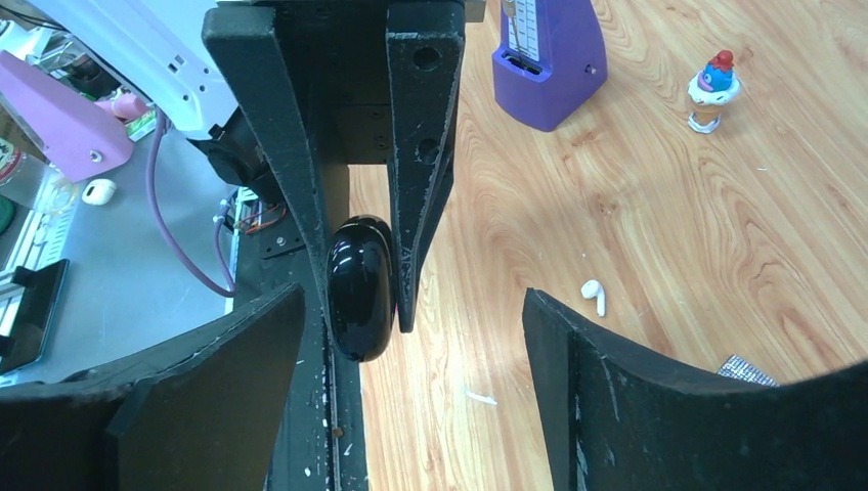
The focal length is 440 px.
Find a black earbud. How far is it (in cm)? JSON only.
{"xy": [359, 253], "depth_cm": 15.1}
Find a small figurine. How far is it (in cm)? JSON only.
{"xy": [715, 86], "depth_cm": 38.2}
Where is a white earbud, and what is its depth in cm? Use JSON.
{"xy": [592, 288], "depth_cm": 38.2}
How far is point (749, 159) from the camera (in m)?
0.401
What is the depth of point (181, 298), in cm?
55.4
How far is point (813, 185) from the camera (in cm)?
37.1
